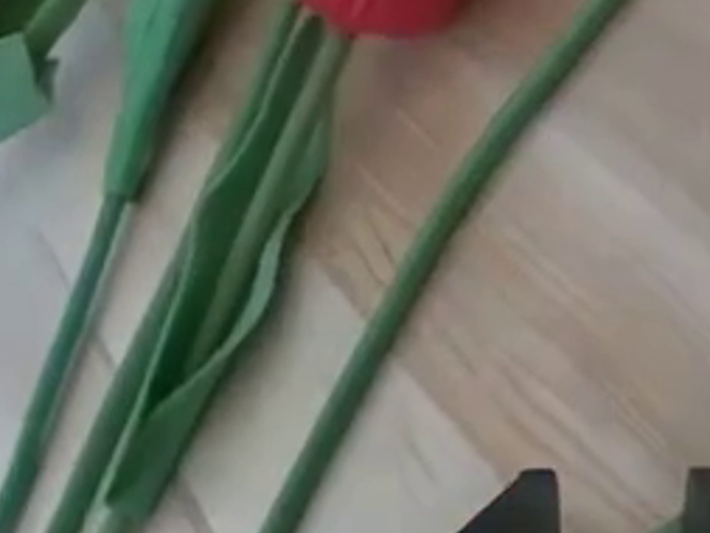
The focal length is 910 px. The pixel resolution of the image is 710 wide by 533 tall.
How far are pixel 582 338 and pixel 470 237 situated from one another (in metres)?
0.03

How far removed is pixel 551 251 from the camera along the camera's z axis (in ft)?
0.44

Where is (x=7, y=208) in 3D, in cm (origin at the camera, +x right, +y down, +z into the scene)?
(-7.8, -1.2, 23.1)

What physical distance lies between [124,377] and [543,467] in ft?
0.29

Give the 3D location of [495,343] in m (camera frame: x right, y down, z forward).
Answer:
(0.021, 0.011, 0.134)

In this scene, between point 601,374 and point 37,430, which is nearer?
point 601,374

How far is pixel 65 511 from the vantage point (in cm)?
17.8

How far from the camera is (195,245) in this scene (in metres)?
0.17

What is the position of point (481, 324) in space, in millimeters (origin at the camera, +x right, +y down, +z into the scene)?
(19, 9, 137)

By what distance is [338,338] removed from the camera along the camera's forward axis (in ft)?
0.51

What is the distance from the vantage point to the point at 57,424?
193 millimetres

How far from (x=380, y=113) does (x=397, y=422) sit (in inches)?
2.23

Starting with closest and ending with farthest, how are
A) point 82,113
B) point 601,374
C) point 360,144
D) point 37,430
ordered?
point 601,374, point 360,144, point 37,430, point 82,113

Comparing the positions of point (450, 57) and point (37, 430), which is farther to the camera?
point (37, 430)

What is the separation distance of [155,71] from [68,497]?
0.277 ft

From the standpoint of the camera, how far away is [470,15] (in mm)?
160

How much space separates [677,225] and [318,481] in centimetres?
6.9

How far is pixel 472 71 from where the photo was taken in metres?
0.15

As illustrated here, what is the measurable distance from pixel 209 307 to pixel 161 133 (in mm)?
51

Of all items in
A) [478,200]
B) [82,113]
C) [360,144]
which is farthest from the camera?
[82,113]

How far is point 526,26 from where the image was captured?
15.1 cm

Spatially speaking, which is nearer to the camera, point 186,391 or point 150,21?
point 186,391

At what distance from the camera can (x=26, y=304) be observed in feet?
0.70
